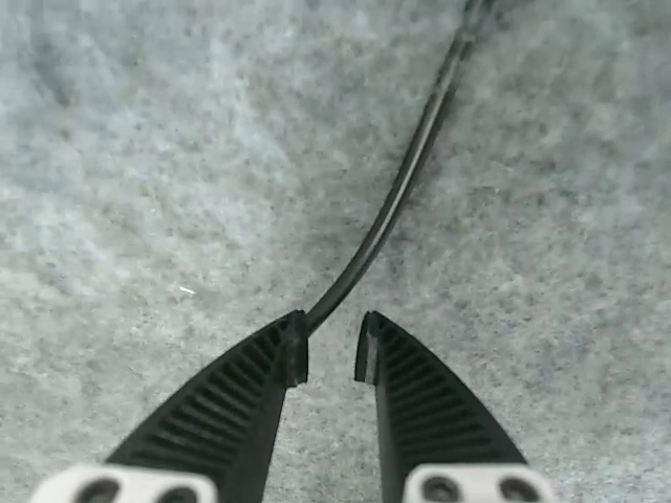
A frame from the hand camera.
- depth to point (418, 396): 97 mm
- depth offset point (606, 339) relative to point (197, 171): 21 mm
- point (163, 387) behind point (523, 138) (depth): 45 mm
- point (228, 88) distance from viewpoint: 115 mm
